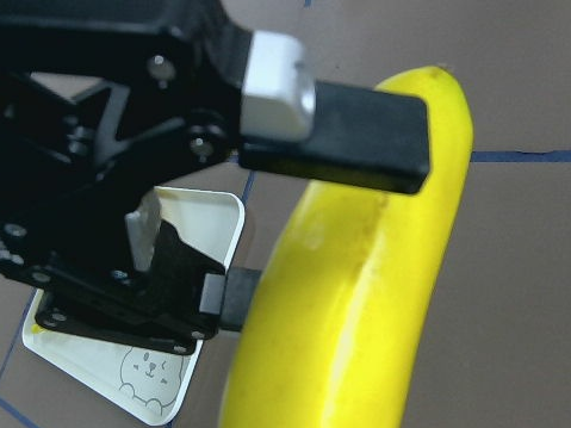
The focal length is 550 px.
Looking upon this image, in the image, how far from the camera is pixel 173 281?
200mm

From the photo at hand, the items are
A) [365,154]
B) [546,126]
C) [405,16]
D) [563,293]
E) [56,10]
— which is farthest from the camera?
[405,16]

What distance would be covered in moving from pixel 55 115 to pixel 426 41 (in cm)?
48.8

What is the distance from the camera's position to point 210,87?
10.6 centimetres

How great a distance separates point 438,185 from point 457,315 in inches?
12.26

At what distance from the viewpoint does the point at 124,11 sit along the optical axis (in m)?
0.092

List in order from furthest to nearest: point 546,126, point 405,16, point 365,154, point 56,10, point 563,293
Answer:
point 405,16
point 546,126
point 563,293
point 365,154
point 56,10

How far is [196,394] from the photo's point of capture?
1.845 feet

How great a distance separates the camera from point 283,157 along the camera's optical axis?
11.9 cm

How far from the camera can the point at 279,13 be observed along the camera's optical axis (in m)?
0.718

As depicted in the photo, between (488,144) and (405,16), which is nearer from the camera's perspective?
(488,144)

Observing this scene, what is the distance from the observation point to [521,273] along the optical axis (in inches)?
16.30

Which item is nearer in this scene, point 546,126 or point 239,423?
point 239,423

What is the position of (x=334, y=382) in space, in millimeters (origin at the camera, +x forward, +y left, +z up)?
(117, -10, -36)

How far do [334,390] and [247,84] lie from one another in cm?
6.6

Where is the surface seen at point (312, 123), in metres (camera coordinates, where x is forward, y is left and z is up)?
(0.119, -0.006, 0.019)

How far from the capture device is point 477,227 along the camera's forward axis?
448 mm

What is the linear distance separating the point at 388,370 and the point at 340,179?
0.144 ft

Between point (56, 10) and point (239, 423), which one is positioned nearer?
point (56, 10)

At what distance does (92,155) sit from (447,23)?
0.491 m

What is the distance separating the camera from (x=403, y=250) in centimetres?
13.4

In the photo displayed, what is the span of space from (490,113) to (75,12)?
0.442m

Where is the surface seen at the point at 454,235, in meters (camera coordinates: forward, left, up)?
(0.457, -0.137, -0.018)
